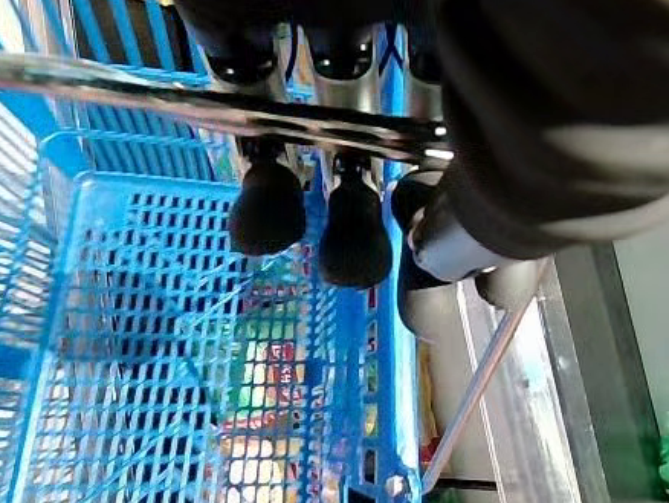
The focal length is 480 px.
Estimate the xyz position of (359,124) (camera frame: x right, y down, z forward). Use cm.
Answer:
(0.6, -3.2, 12.3)

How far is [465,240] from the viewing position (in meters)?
0.093

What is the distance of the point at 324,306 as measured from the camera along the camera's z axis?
0.403 metres

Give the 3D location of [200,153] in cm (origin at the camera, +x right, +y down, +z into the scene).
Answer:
(-11.4, -8.3, 42.4)

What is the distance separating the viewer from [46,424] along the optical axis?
1.199ft

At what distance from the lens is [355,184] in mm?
142

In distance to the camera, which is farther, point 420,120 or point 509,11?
point 420,120

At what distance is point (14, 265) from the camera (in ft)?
1.148

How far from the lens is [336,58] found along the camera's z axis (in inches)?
4.68

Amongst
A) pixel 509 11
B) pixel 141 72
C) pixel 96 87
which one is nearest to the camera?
pixel 509 11

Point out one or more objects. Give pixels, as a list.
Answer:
- handle wire (145, 89)

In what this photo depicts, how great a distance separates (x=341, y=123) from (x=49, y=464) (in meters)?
0.371

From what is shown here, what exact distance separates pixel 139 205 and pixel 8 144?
4.48 inches

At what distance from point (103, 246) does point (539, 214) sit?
0.416 metres

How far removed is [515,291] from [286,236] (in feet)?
0.212

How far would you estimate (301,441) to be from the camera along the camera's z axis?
37.7 cm

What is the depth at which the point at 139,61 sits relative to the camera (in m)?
0.367
